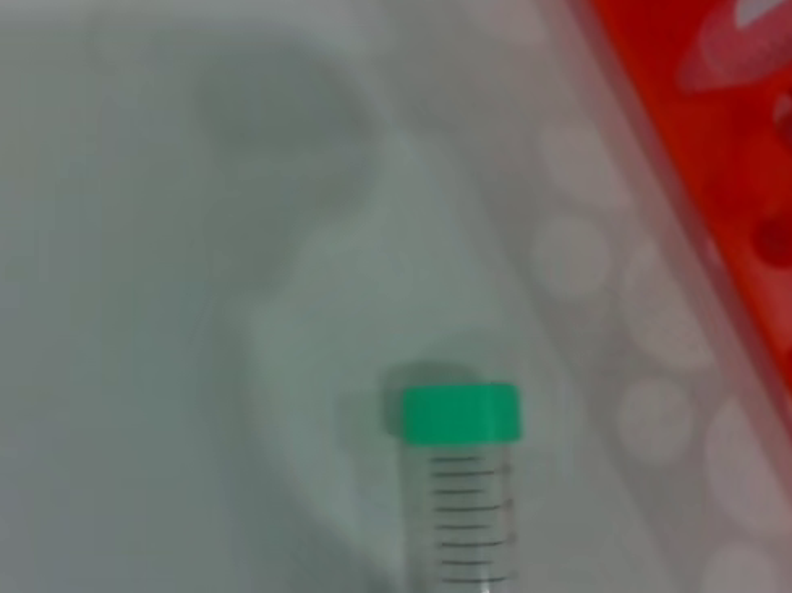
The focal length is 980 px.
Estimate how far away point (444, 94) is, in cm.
19.6
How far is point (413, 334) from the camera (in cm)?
19.2
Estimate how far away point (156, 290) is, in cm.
18.4
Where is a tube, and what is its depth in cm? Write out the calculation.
Location: (467, 571)
Opposite edges: (410, 564), (514, 564)
Size in pixels = 514 - 410 = 104 px
Actual size ≈ 1.9 cm
Depth = focal length * actual size / size in pixels = 980 * 1.9 / 104 = 17.9 cm
